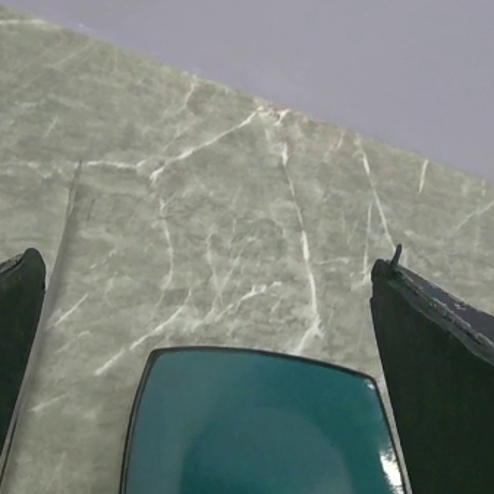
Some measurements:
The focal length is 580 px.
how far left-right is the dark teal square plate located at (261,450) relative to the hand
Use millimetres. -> right: 26 mm
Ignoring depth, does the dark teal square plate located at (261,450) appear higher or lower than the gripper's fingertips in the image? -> lower
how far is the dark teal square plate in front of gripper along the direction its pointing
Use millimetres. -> ~26 mm
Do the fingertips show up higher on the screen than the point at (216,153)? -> no
